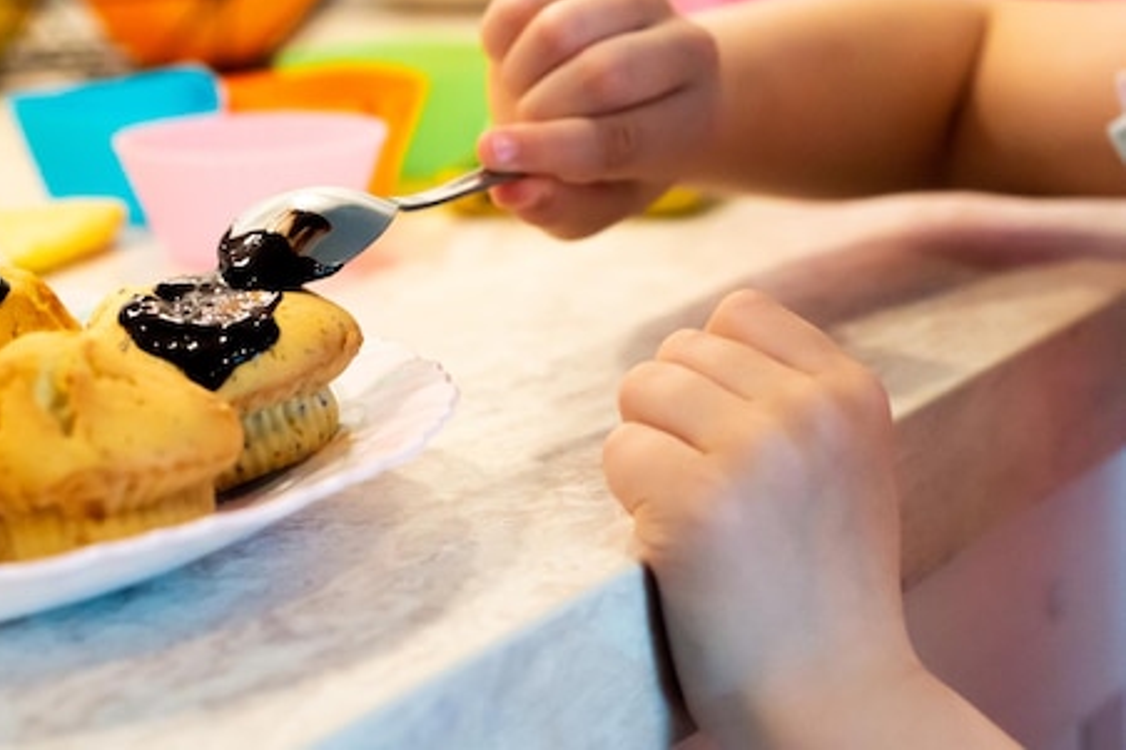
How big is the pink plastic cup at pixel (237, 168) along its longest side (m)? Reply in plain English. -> The span of the pink plastic cup at pixel (237, 168) along its longest direction is 0.074 meters.
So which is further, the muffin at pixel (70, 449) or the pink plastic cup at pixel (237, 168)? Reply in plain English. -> Of the muffin at pixel (70, 449) and the pink plastic cup at pixel (237, 168), the more remote from the camera is the pink plastic cup.
